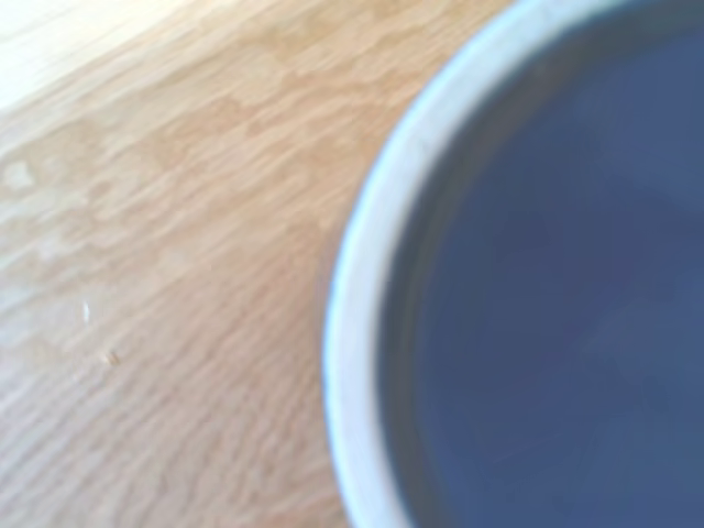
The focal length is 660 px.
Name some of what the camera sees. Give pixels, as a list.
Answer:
- mug (550, 298)
- tabletop (166, 275)

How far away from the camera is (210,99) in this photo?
178 millimetres
